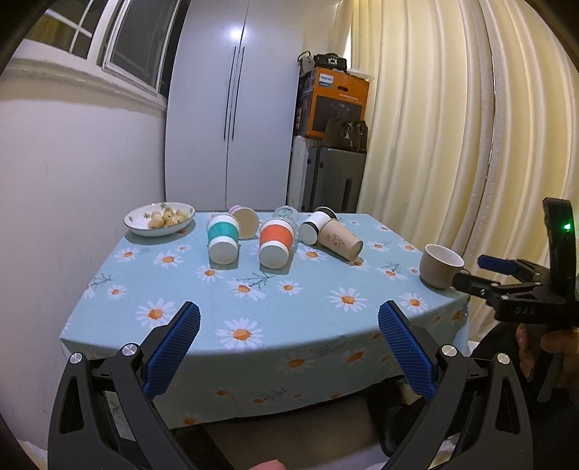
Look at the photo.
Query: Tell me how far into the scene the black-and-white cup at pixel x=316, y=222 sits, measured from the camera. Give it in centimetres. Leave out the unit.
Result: 51.8
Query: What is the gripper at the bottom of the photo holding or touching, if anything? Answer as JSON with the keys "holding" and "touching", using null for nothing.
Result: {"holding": null, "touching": null}
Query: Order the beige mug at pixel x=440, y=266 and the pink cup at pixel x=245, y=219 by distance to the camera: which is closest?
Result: beige mug
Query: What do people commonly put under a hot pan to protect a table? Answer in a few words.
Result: A trivet or heatproof mat
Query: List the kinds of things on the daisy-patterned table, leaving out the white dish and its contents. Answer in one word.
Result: Cups
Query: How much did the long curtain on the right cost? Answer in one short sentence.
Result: I can't tell the curtain's price from the photo.
